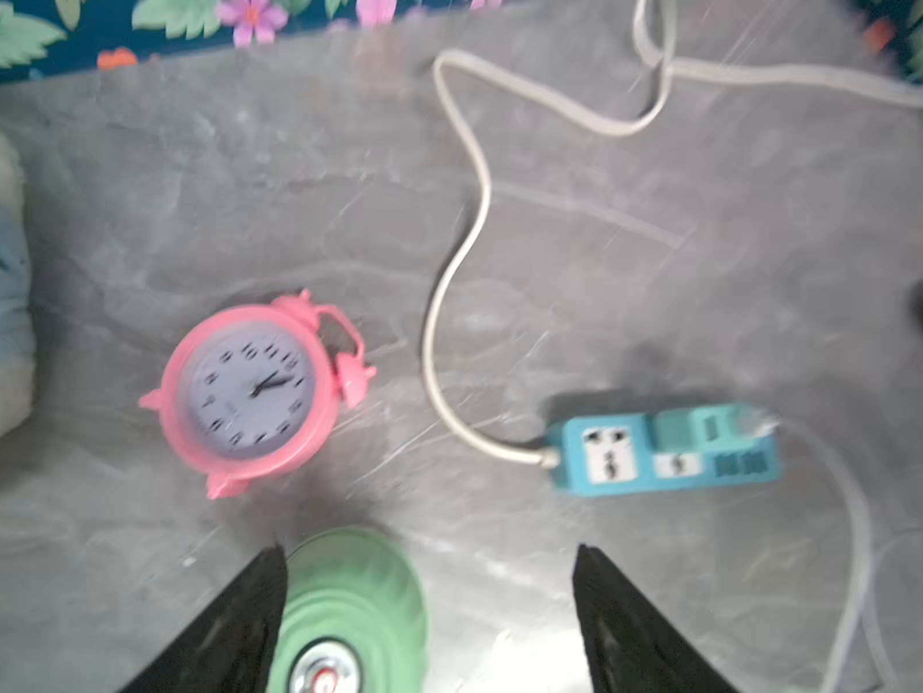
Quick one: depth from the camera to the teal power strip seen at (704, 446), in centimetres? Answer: Estimated at 23.6 centimetres.
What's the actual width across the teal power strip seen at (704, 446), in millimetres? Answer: 55 millimetres
